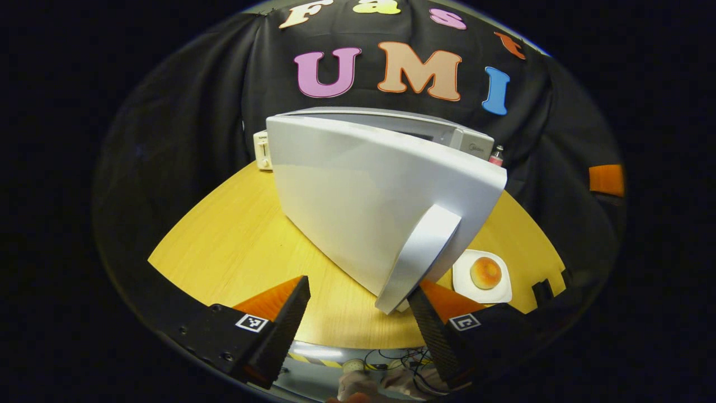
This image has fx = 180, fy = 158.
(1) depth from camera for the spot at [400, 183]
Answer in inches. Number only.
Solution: 4.6
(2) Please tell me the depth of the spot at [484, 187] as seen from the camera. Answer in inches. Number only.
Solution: 3.0
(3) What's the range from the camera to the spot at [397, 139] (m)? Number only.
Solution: 0.108
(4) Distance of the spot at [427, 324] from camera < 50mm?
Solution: No
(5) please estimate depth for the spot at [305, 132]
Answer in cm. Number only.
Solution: 17.5
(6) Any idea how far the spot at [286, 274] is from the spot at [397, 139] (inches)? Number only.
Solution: 11.1
